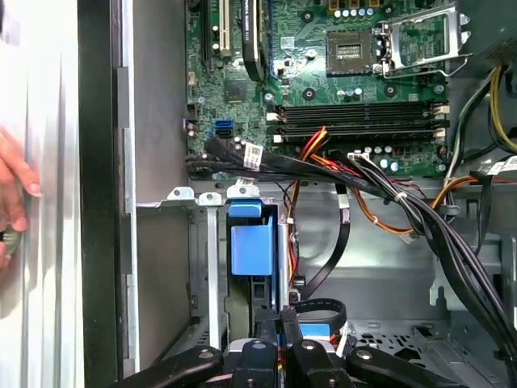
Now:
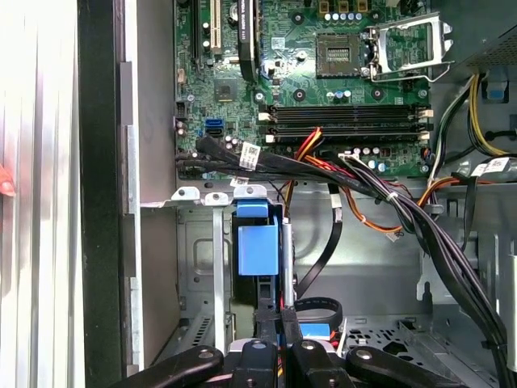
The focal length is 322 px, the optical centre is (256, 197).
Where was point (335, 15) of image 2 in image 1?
[345, 12]
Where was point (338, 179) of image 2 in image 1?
[343, 179]
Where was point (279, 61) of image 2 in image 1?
[288, 60]
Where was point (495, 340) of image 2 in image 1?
[508, 350]
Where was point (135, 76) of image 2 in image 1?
[131, 80]
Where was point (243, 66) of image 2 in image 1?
[248, 67]
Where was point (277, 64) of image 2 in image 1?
[286, 63]
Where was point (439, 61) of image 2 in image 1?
[456, 54]
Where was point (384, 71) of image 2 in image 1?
[397, 67]
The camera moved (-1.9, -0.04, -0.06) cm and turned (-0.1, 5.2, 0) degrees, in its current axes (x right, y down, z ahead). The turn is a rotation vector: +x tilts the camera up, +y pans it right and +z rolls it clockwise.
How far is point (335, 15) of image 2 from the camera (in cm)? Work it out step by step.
In image 1: (345, 12)
Lens distortion: small
Without the rotation = (345, 12) rotated by (0.1, -5.2, 0) degrees = (314, 15)
Disparity in x = 314 - 335 = -21 px
Pixels from centre = 314 - 256 = 58 px
Depth = (focal length * move right - pixels from centre * move ahead) / disparity = (322 * (-1.9) - 58 * (-0.06)) / (-21) = (-611.8 - (-3.48)) / (-21) = -608.32 / (-21) = 29.0 cm
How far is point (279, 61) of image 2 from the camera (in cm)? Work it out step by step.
In image 1: (288, 60)
Lens distortion: small
Without the rotation = (288, 60) rotated by (0.1, -5.2, 0) degrees = (259, 60)
Disparity in x = 259 - 279 = -20 px
Pixels from centre = 259 - 256 = 3 px
Depth = (focal length * move right - pixels from centre * move ahead) / disparity = (322 * (-1.9) - 3 * (-0.06)) / (-20) = (-611.8 - (-0.18)) / (-20) = -611.62 / (-20) = 30.6 cm
